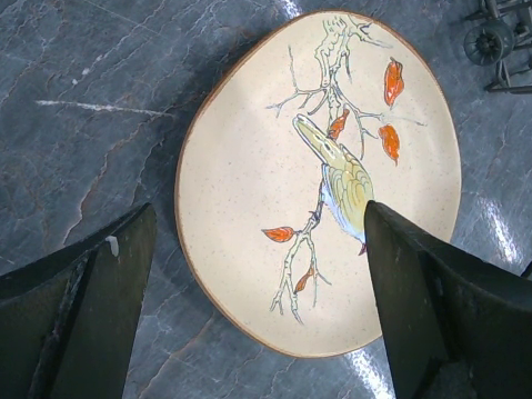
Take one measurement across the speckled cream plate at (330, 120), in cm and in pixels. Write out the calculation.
Physical size ≈ 19.5 cm
Opposite edges: (224, 313), (412, 50)
Size in pixels = √((412 − 224)² + (313 − 50)²) = 323 px
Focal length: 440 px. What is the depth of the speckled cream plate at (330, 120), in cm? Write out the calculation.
Depth = focal length × physical size / size in pixels = 440 × 19.5 / 323 = 26.6 cm
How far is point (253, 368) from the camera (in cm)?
26.6
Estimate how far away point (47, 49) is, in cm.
20.5
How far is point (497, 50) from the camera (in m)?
0.300
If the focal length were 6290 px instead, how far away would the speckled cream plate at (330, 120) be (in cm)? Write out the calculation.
Depth = focal length × physical size / size in pixels = 6290 × 19.5 / 323 = 379.7 cm
